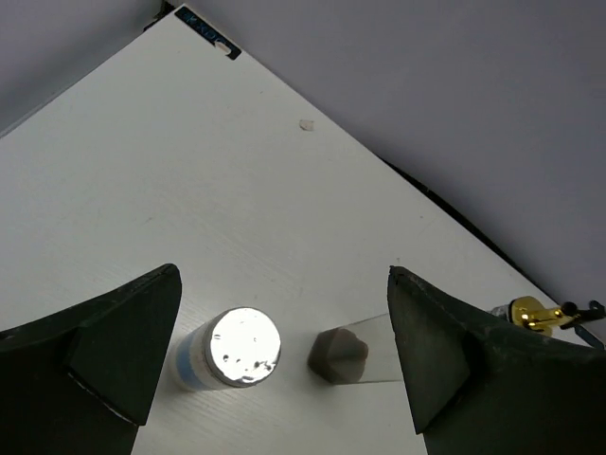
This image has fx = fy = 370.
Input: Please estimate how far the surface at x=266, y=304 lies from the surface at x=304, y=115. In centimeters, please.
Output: Roughly 32.9cm in a straight line.
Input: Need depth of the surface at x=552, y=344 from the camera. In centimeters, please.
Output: Roughly 7.2cm.
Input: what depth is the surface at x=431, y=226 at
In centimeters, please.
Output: Approximately 67.1cm.
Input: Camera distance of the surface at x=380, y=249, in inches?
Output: Estimated at 23.1in.
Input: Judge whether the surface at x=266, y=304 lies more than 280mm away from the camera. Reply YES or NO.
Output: YES
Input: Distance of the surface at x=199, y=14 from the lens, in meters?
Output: 0.585m, roughly.
